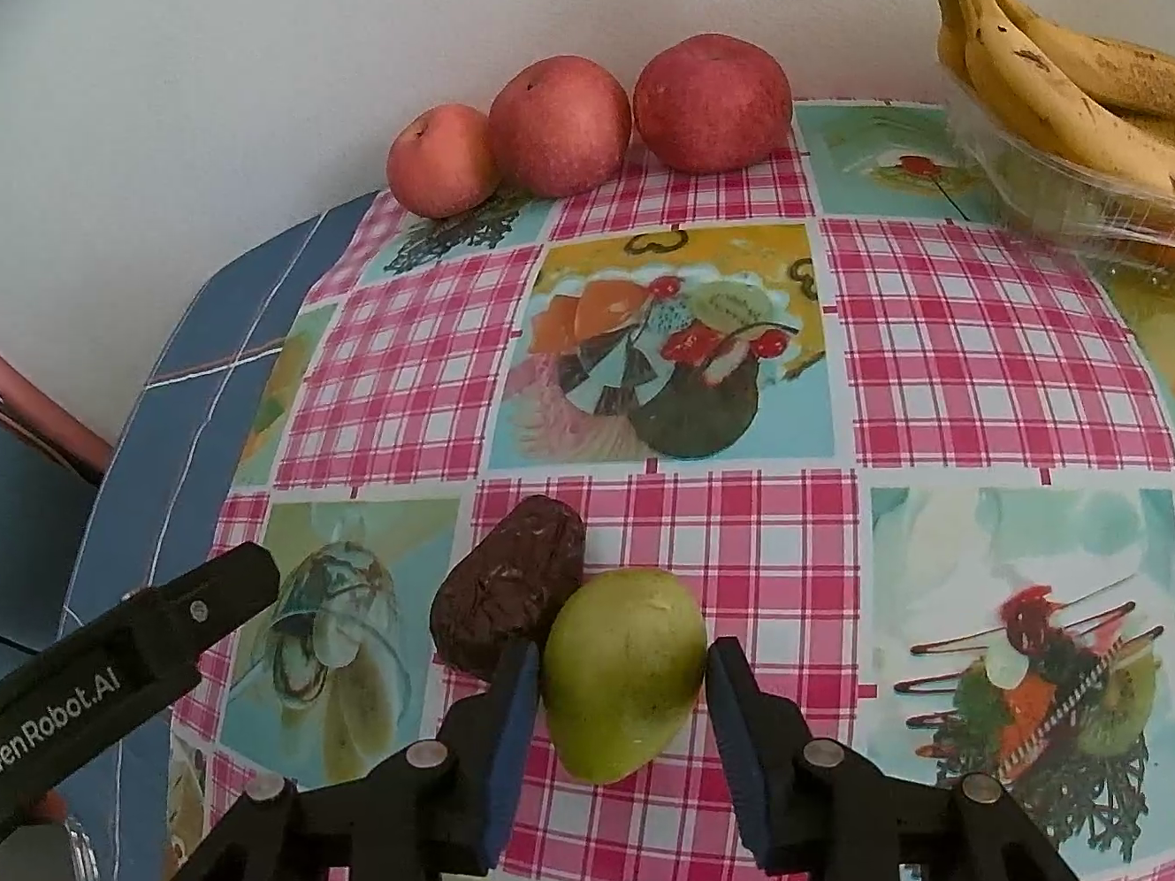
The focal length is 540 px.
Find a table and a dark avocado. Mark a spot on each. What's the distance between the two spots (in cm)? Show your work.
Table: at (1009, 348), depth ~ 14.3 cm
Dark avocado: at (504, 592), depth ~ 13.5 cm
Offset in the image plane ~ 17.9 cm
Depth offset = 14.3 - 13.5 = 0.8 cm
Total distance = sqrt(offset in the image plane**2 + depth offset**2) = sqrt(17.9**2 + 0.8**2) = 17.9 cm
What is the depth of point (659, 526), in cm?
15.9
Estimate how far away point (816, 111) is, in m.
0.232
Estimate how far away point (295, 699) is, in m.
0.175
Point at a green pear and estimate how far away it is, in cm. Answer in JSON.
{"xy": [624, 676], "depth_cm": 10.9}
